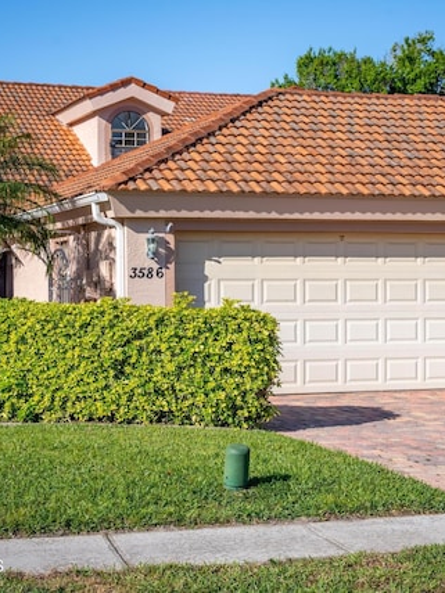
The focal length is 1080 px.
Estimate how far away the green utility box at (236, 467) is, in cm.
862.5
